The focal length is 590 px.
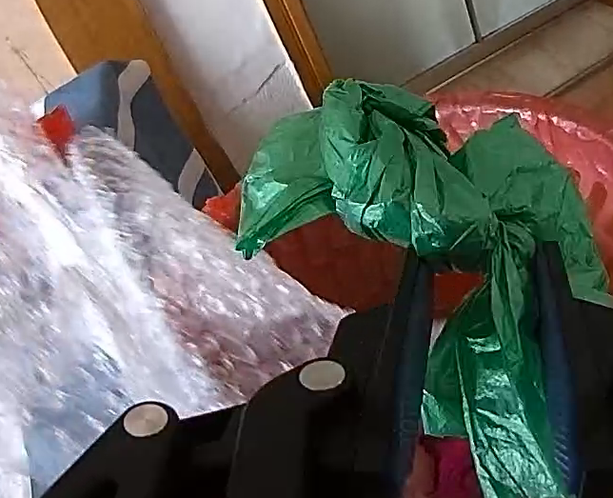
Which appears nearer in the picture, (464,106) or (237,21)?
(464,106)

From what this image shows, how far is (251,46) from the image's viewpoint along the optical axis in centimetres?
103.2

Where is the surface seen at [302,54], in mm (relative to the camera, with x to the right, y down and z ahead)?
(-16, -354, 1051)

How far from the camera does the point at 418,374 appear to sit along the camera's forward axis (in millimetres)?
94

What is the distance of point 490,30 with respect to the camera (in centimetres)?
150.9

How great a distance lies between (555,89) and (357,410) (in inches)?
58.14

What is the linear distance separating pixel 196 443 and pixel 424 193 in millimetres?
63

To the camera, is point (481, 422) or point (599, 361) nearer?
point (599, 361)

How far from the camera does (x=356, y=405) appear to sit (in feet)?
0.273

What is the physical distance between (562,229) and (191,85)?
100.8 centimetres

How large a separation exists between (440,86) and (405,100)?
150.6 cm

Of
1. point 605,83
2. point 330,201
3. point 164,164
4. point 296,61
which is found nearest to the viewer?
point 330,201

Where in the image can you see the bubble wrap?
(106, 259)

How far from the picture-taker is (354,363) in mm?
91

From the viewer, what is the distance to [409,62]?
150.1cm

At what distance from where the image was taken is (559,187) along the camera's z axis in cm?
12.1

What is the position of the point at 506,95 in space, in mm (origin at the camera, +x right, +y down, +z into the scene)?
(107, -82, 294)

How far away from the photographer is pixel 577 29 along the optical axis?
4.815ft

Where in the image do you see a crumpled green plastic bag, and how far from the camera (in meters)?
(410, 173), 0.116 meters
